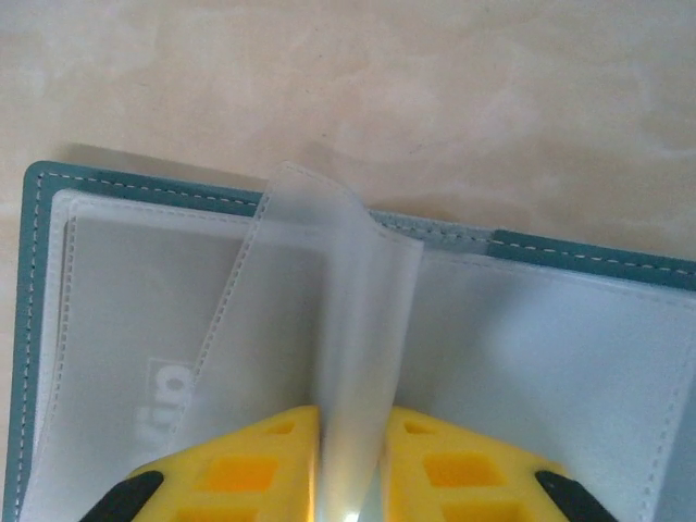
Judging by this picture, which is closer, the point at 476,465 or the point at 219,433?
the point at 476,465

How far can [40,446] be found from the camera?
0.329 feet

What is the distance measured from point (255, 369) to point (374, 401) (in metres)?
0.027

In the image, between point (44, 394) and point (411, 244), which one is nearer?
point (411, 244)

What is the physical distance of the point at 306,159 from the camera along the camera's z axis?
0.304 feet

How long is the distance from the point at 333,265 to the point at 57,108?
0.252ft

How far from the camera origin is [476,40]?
85mm

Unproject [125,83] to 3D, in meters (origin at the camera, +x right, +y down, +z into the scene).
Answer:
(-0.051, -0.042, 0.097)

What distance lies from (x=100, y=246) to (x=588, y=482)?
4.52 inches

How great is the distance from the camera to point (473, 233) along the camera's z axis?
87 mm

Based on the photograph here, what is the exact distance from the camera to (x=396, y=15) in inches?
3.43

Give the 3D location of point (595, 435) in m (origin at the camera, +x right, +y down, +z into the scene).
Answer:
(0.050, 0.034, 0.085)

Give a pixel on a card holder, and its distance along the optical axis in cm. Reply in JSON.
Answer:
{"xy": [544, 348], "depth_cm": 8.5}

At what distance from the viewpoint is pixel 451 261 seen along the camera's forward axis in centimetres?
8.6

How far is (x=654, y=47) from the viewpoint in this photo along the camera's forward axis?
81mm

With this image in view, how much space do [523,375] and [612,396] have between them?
1.8 cm

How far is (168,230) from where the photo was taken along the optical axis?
0.299ft
